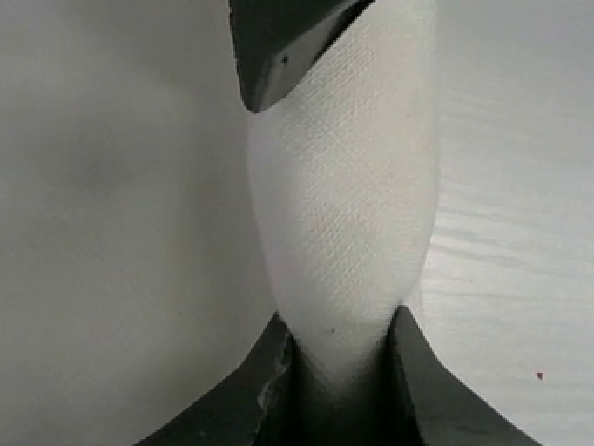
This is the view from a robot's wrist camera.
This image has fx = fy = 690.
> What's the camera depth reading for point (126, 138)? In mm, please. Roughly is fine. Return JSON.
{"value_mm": 158}
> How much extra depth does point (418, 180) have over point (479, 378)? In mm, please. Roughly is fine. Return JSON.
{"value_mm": 63}
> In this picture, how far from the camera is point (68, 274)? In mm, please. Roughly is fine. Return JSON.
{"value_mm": 153}
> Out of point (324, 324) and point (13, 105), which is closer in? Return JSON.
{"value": "point (324, 324)"}
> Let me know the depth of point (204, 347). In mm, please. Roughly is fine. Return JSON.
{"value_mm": 159}
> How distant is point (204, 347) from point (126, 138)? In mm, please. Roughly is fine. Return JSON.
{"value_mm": 51}
